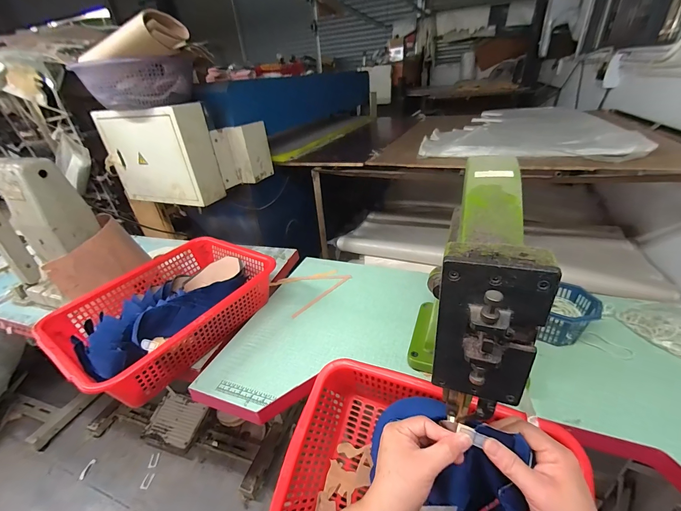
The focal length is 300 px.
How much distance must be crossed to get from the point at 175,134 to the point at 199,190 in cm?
21.5

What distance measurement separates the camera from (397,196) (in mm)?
2438

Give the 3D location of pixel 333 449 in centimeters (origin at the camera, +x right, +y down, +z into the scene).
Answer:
(-1.4, 38.2, 59.2)

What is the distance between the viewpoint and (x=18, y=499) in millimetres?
1065

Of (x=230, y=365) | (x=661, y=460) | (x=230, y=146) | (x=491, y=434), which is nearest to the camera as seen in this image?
(x=491, y=434)

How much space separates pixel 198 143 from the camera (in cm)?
116.4

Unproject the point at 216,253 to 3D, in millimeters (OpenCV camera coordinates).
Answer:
(-363, -7, 878)

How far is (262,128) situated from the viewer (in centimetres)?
134.3

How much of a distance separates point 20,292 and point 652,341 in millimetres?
1526

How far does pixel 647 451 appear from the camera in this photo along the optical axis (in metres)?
0.428

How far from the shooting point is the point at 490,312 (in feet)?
0.720

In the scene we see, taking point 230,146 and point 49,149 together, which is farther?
point 49,149

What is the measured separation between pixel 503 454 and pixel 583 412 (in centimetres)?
28.7

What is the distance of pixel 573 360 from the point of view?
0.546 m

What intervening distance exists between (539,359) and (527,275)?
46.3 centimetres

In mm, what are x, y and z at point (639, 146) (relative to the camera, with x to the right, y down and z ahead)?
(1040, -381, 1047)

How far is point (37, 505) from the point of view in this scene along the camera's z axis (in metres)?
1.047

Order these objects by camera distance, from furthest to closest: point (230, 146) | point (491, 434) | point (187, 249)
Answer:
point (230, 146) → point (187, 249) → point (491, 434)

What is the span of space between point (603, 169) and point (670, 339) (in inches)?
27.18

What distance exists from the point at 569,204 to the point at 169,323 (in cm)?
240.9

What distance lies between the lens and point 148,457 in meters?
1.135
